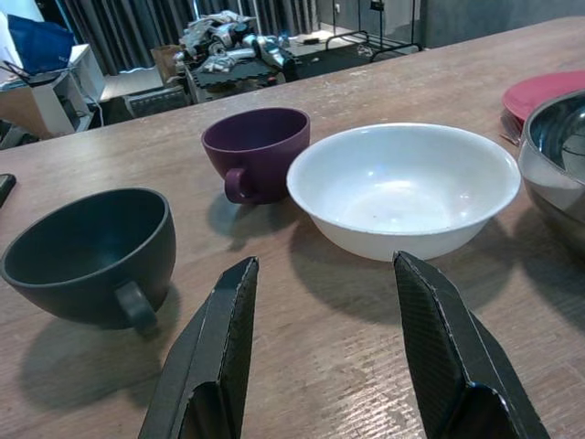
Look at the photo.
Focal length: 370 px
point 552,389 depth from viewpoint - 17.4 cm
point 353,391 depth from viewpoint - 18.6 cm
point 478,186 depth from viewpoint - 26.8 cm
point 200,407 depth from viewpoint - 6.5 cm
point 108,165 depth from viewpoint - 46.1 cm
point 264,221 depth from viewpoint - 31.4 cm
